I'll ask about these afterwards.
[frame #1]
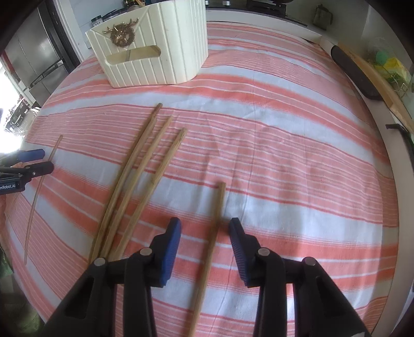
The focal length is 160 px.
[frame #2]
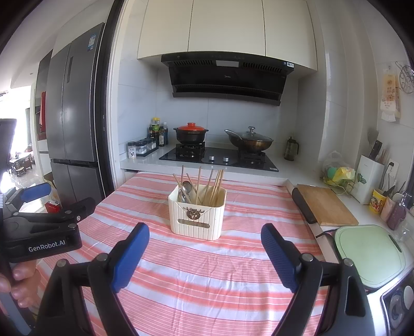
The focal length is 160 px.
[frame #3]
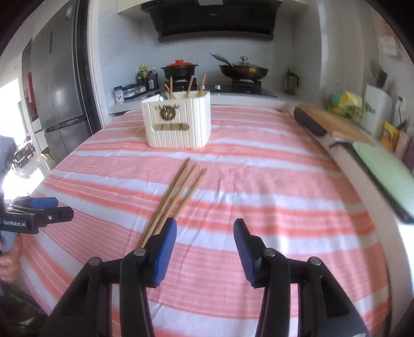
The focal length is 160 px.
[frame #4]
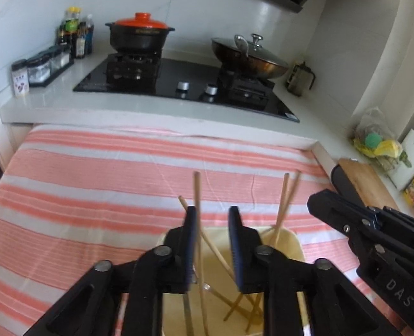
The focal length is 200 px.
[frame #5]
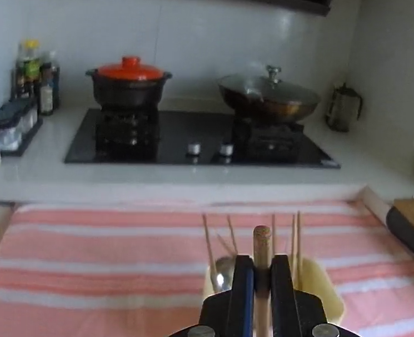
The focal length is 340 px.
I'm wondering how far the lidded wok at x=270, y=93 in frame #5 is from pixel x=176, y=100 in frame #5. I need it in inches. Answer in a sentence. The lidded wok at x=270, y=93 in frame #5 lies at a distance from pixel x=176, y=100 in frame #5 of about 17.5 inches.
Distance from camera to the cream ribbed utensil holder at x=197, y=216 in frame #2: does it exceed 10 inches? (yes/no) yes
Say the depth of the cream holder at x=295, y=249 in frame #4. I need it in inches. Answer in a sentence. Relative to the camera, the cream holder at x=295, y=249 in frame #4 sits at a depth of 7.9 inches.
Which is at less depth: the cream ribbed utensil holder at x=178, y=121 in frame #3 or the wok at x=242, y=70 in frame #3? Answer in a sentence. Of the cream ribbed utensil holder at x=178, y=121 in frame #3 and the wok at x=242, y=70 in frame #3, the lower depth value goes to the cream ribbed utensil holder.
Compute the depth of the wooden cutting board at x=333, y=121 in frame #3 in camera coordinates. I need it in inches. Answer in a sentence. Seen from the camera, the wooden cutting board at x=333, y=121 in frame #3 lies at a depth of 14.8 inches.
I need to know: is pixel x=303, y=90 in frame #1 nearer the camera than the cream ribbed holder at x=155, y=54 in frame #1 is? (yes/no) no
